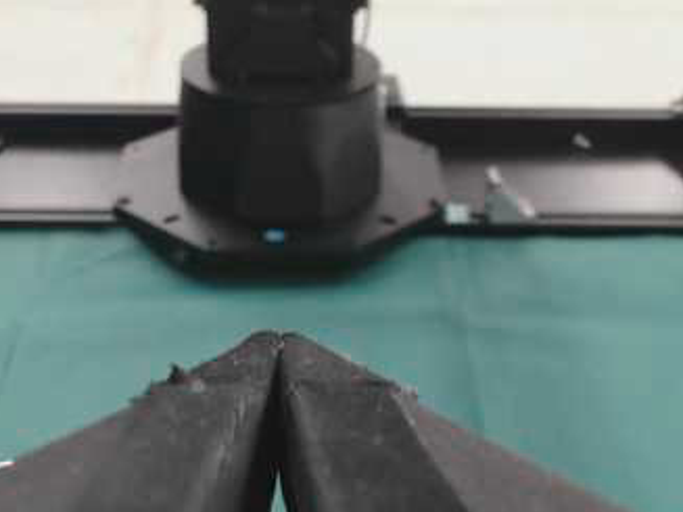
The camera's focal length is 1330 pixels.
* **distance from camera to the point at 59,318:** 62.9cm.
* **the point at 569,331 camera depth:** 65.3cm.
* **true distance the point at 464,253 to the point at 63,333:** 21.8cm.
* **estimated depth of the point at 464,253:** 70.8cm.
